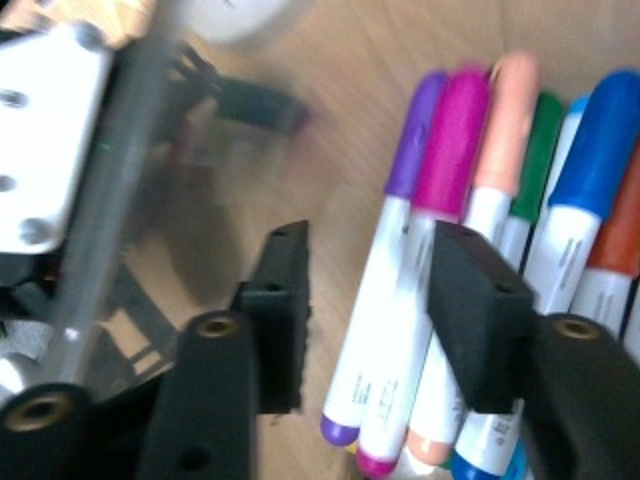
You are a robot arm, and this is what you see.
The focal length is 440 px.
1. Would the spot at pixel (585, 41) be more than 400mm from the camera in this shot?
no
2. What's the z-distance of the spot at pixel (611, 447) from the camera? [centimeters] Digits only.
4.7
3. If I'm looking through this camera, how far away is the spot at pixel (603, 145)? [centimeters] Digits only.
12.8
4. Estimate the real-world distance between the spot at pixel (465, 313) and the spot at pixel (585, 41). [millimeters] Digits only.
141
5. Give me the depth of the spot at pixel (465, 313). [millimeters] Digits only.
83
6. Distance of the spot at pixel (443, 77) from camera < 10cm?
no
